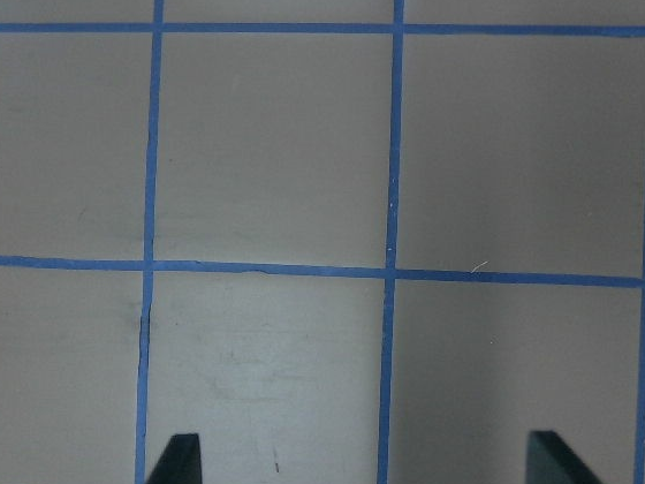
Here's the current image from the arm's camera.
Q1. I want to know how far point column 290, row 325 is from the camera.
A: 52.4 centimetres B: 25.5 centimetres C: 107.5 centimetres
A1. A

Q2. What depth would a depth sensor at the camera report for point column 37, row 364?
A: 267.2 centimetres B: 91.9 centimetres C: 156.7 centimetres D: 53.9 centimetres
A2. D

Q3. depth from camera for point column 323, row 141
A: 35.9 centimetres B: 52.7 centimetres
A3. B

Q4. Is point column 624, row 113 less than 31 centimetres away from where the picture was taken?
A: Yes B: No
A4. B

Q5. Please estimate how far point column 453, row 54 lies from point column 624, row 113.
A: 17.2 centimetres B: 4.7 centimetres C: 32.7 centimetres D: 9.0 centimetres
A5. A

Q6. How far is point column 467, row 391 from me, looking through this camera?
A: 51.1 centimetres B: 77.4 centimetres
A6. A

